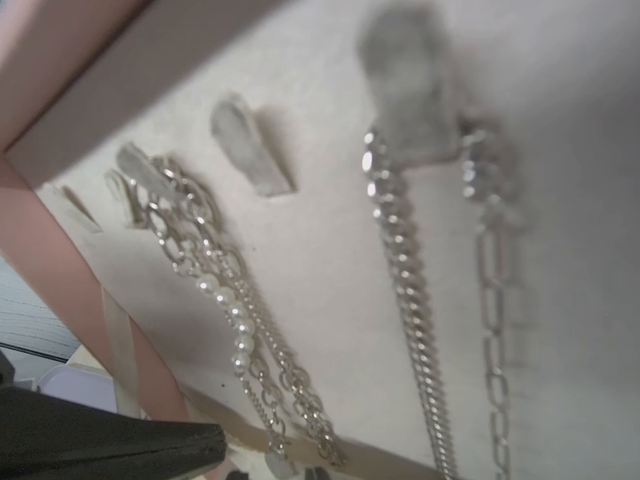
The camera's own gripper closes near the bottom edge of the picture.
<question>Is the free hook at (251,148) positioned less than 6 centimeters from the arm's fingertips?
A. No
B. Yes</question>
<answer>A</answer>
